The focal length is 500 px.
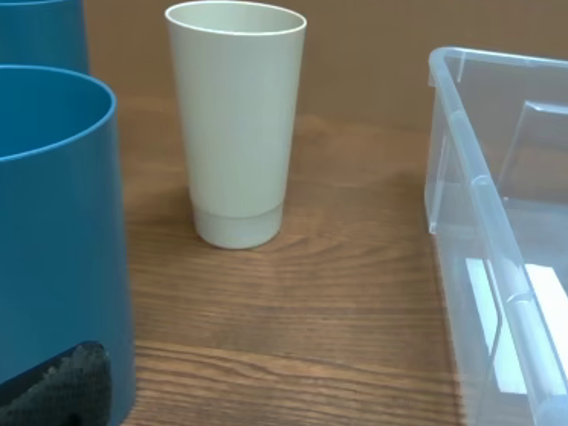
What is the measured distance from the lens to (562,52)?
0.515m

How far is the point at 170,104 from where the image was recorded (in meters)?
0.623

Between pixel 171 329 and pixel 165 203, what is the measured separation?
146 millimetres

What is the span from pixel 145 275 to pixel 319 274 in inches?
4.79

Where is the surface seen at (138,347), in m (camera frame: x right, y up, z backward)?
(-0.084, -0.079, -0.312)

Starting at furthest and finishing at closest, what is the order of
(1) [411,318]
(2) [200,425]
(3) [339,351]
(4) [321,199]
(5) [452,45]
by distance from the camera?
(5) [452,45], (4) [321,199], (1) [411,318], (3) [339,351], (2) [200,425]

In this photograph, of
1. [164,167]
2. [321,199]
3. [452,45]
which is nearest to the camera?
[321,199]

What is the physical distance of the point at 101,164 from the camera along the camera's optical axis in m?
0.191

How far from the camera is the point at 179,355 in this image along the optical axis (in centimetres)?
30.7

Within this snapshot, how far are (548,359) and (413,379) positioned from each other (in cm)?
17.5

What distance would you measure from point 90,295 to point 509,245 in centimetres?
16.3

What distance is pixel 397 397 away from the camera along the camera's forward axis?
280mm

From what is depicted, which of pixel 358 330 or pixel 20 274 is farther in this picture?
pixel 358 330

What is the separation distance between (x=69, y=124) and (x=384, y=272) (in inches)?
9.23

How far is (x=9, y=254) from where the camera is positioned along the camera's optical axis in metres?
0.179

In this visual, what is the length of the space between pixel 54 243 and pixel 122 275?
5.0 cm

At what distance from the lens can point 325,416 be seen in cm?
27.2

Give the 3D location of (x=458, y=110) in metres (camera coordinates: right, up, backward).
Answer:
(0.104, 0.061, -0.282)

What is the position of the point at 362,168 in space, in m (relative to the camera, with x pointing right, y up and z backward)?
(0.082, 0.046, -0.505)

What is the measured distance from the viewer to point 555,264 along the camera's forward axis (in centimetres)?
37.2

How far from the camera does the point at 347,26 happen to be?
55.0 cm

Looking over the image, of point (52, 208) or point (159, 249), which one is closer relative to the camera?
point (52, 208)

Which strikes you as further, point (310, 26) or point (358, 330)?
point (310, 26)
